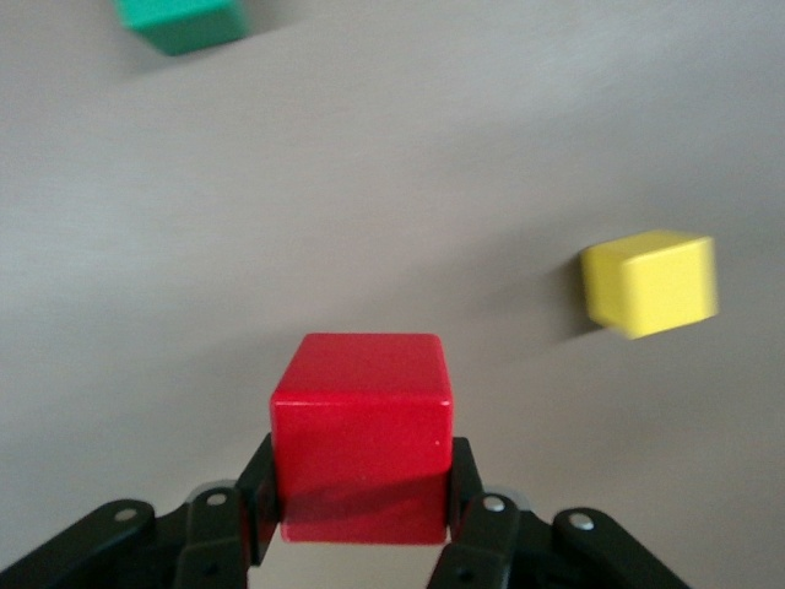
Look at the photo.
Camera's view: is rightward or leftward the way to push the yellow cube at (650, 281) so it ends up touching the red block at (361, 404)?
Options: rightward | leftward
leftward
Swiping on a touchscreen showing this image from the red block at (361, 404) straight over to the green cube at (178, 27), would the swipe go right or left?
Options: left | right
left
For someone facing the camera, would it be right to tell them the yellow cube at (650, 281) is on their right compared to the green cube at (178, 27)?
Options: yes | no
no
